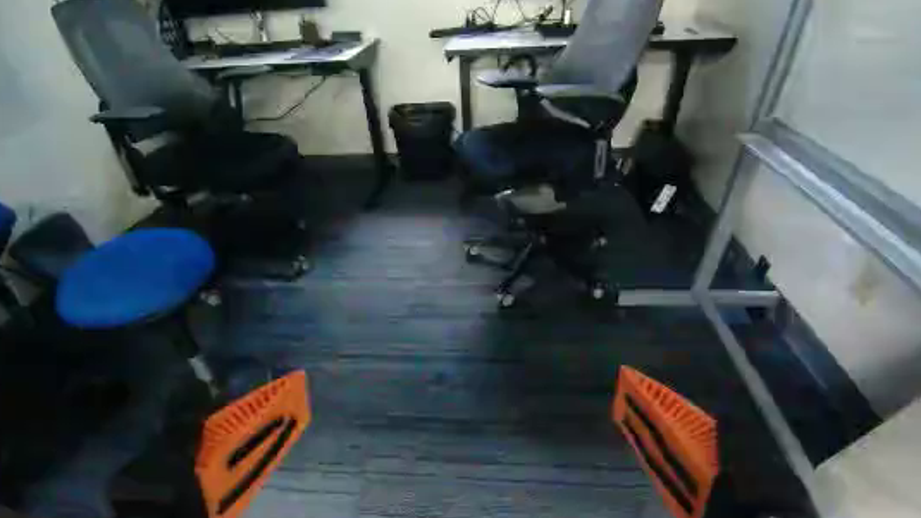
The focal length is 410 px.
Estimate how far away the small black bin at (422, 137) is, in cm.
226.3
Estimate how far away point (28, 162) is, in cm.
157.6
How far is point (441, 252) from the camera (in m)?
1.86
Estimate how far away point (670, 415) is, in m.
0.14
